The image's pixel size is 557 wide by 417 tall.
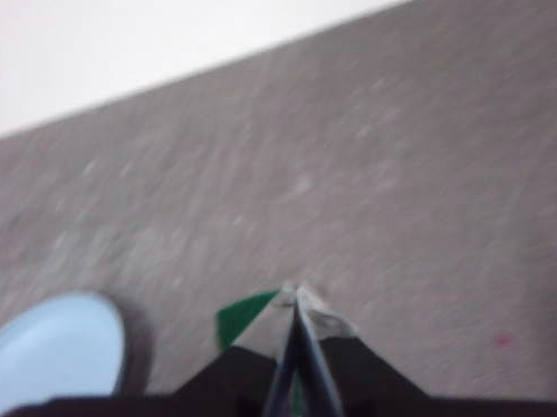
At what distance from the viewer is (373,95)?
0.56 m

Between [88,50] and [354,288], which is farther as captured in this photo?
[88,50]

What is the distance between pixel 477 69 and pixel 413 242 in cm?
22.6

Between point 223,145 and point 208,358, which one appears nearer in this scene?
point 208,358

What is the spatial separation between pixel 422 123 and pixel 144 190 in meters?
0.34

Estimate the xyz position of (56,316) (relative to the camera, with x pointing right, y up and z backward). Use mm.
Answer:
(-216, -105, -504)

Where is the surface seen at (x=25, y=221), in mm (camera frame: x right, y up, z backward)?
(-342, -17, -698)

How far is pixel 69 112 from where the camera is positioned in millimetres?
932

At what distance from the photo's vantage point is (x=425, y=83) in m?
0.53

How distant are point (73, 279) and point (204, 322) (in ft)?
0.67

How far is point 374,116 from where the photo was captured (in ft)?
1.74

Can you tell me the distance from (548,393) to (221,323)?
8.50 inches

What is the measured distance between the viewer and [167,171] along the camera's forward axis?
0.63 m

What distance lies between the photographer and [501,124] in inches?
17.35

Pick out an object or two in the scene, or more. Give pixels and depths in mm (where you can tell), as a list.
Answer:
- sponge [241, 319]
- plate [36, 366]: 472 mm

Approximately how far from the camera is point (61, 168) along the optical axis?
768 millimetres

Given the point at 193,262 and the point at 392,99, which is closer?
the point at 193,262

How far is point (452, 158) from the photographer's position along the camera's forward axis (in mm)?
437
